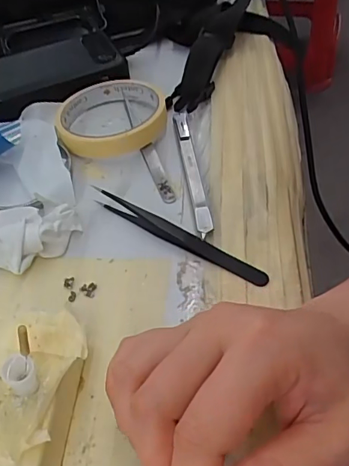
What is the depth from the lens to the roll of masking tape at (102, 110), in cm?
37.4
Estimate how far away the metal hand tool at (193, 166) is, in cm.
33.8
